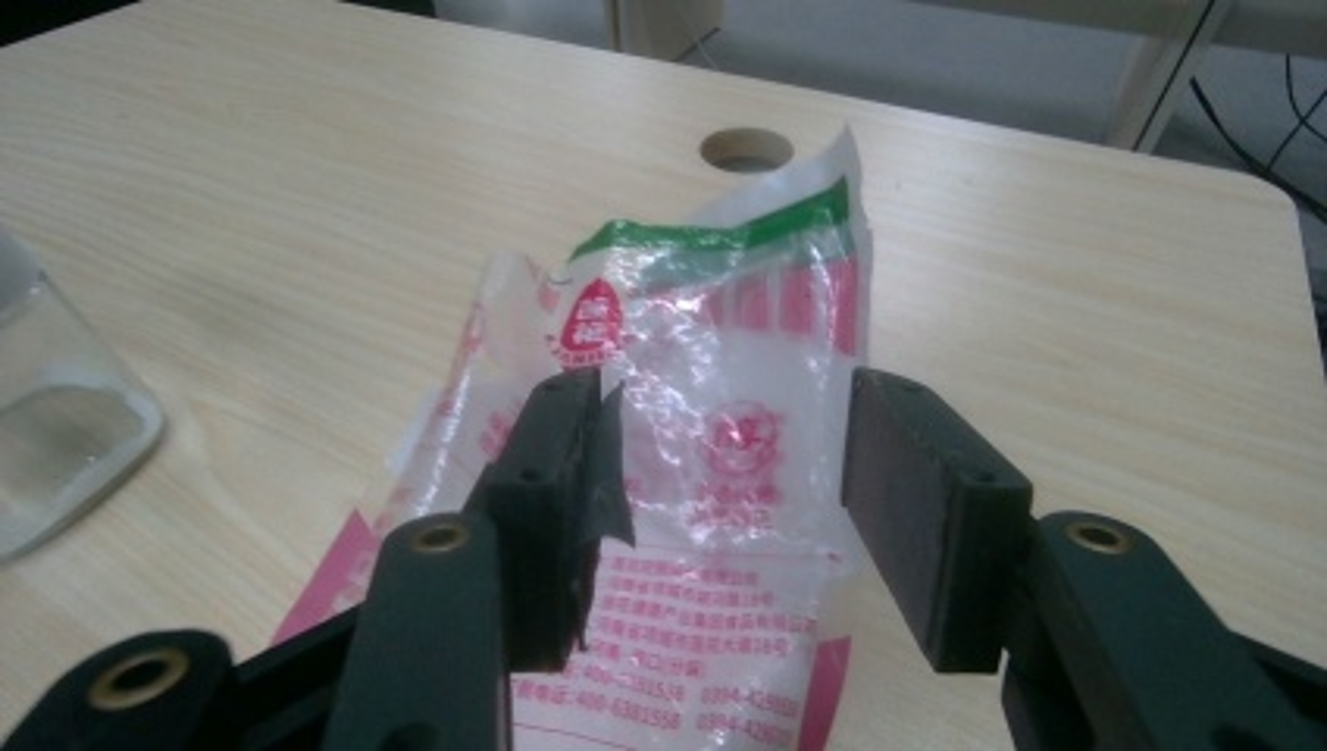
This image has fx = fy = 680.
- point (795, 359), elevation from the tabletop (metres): 0.069
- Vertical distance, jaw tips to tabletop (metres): 0.098
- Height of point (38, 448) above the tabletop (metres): 0.029
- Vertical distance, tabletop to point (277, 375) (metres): 0.000
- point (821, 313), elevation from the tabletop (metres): 0.074
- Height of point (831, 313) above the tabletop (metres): 0.074
